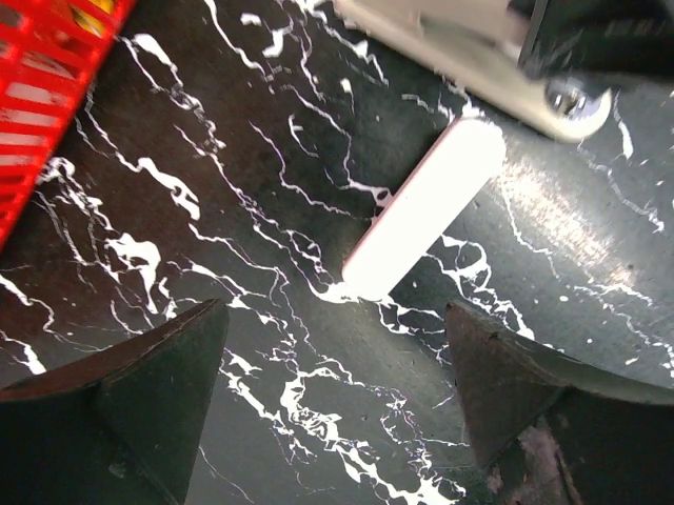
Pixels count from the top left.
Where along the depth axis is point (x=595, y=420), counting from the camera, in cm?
6.2
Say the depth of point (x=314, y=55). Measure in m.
0.235
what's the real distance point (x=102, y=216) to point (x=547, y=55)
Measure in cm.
27.2
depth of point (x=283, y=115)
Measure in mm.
243
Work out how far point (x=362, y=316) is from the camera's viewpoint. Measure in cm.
25.8
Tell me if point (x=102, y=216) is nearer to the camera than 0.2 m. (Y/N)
N
